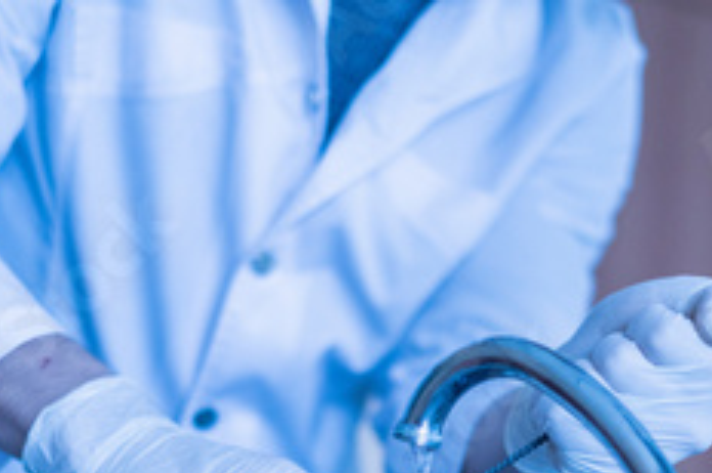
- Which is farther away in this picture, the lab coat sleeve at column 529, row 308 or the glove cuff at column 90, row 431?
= lab coat sleeve
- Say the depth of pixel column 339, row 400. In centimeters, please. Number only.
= 187.0
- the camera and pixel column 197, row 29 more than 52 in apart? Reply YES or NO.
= YES.
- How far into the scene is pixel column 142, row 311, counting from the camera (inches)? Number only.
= 69.8
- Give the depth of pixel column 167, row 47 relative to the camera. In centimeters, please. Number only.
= 171.1
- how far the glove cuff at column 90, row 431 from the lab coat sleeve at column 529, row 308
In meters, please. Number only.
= 0.462
